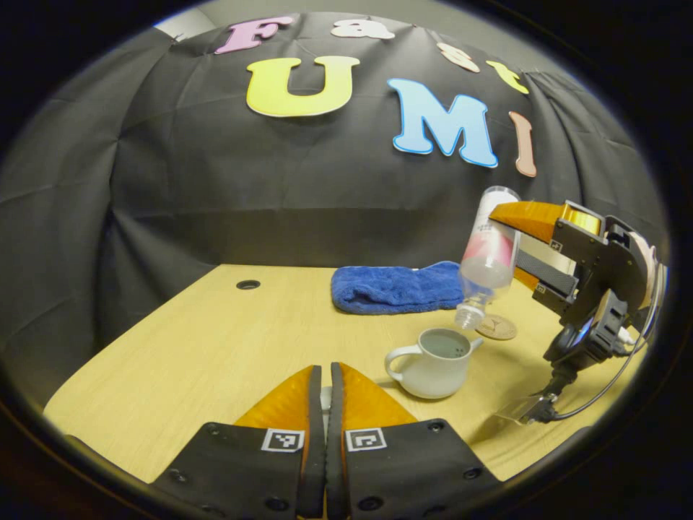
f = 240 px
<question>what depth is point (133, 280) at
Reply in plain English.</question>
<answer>I'd say 21.0 inches.</answer>
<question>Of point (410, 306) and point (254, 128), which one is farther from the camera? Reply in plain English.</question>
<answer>Point (254, 128) is more distant.</answer>
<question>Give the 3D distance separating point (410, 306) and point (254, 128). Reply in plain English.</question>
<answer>Estimated: 25.0 inches.</answer>
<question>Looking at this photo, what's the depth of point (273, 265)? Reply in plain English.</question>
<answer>Point (273, 265) sits about 25.4 inches away.</answer>
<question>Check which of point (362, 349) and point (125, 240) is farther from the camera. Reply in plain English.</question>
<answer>Point (125, 240) is more distant.</answer>
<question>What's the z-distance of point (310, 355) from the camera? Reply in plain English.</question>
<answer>Approximately 10.9 inches.</answer>
